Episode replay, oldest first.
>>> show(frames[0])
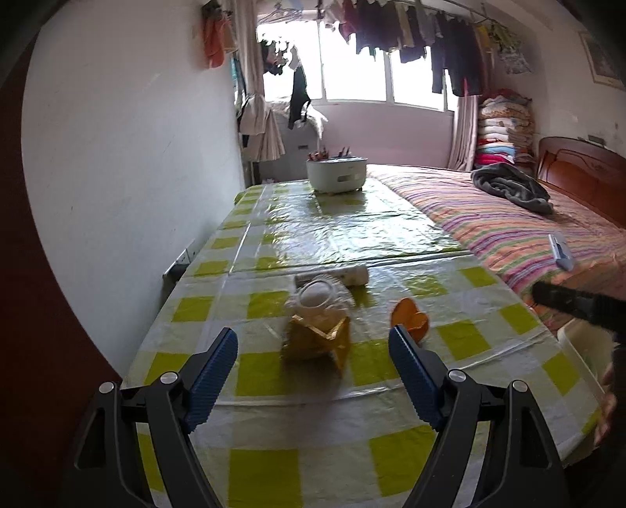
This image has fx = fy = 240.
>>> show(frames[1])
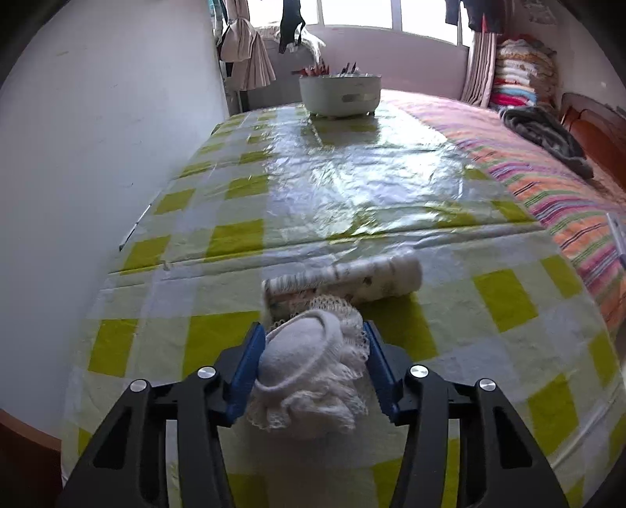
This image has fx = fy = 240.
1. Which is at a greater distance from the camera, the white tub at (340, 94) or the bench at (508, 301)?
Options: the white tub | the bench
the white tub
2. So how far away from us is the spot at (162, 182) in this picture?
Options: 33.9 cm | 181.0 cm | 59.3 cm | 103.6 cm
59.3 cm
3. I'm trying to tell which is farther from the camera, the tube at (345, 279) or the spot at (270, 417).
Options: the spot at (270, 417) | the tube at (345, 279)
the tube at (345, 279)
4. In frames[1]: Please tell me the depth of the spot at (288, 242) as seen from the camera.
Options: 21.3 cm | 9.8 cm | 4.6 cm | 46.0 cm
21.3 cm
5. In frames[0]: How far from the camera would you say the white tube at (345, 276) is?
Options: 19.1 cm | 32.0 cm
32.0 cm
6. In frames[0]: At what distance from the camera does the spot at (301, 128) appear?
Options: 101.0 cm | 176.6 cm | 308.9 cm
176.6 cm
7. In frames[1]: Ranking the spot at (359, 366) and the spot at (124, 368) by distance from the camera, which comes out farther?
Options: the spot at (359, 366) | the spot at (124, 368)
the spot at (124, 368)
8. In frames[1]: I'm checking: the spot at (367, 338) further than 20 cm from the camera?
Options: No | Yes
No
